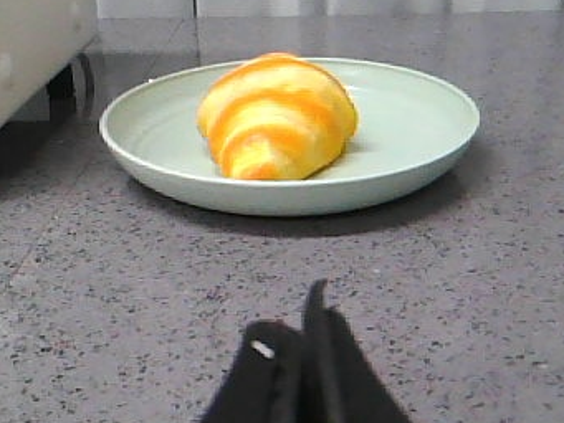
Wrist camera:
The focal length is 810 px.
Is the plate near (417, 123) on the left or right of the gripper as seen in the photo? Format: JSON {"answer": "right"}
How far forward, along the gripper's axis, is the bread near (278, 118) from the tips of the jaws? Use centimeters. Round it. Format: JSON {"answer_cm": 27}
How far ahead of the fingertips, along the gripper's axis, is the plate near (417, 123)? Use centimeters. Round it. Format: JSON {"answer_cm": 34}
